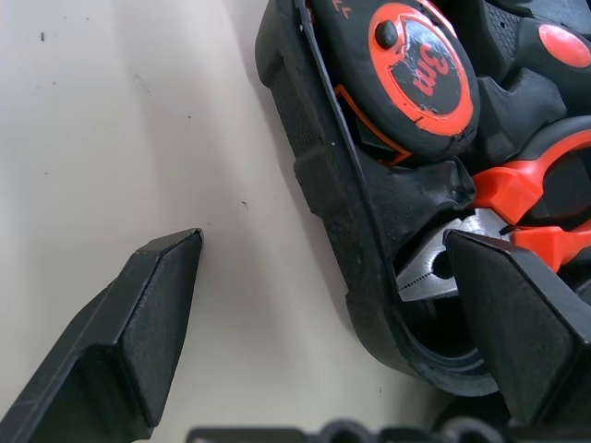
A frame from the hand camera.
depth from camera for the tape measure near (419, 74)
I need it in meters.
0.106 meters
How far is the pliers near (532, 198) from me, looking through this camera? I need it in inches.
4.8 inches
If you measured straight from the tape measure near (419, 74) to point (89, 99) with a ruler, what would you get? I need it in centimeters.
9.3 centimeters
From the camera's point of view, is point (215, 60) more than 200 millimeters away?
no
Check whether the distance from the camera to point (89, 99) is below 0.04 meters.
no
